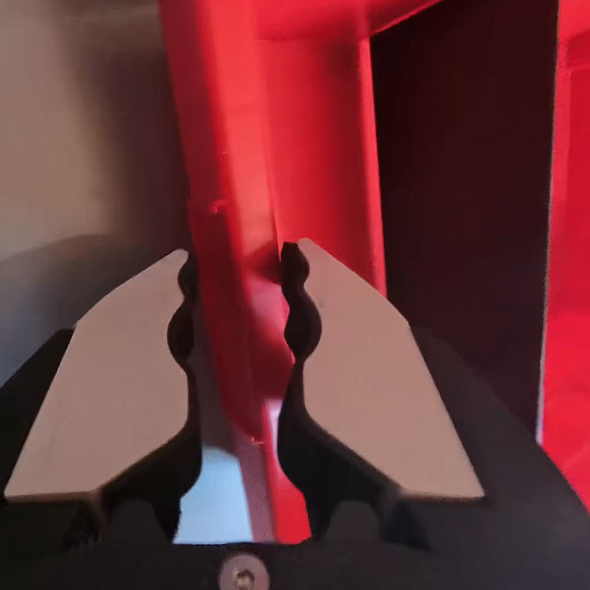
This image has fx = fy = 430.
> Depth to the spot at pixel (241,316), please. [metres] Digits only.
0.129
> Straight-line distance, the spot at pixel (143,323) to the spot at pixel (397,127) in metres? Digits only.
0.148
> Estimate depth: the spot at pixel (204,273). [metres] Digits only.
0.142
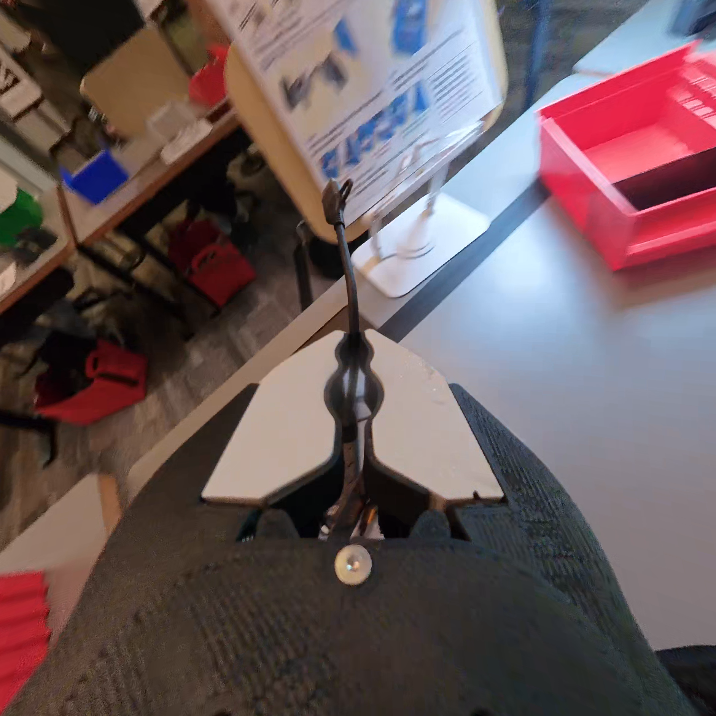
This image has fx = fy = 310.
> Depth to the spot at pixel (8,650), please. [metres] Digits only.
0.383
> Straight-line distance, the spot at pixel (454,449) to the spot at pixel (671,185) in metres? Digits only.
0.617
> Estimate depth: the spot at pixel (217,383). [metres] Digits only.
1.585
